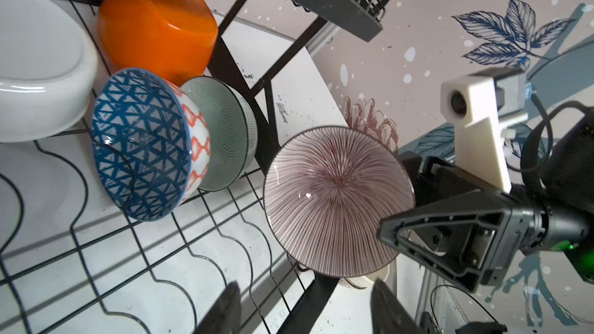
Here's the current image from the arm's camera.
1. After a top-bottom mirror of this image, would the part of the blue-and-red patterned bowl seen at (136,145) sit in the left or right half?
left
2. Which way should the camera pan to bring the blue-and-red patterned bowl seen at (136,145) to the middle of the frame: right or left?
left
